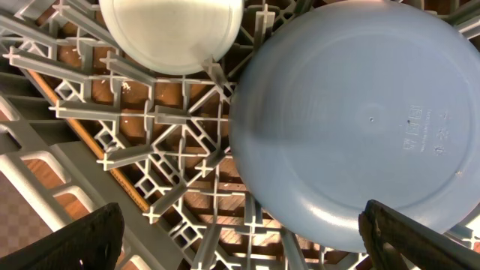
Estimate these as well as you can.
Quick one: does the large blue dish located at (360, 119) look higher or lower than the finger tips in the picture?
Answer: Higher.
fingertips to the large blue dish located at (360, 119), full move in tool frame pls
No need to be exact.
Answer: Right by 3in; up by 1in; forward by 3in.
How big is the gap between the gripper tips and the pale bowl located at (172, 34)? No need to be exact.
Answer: 6in.
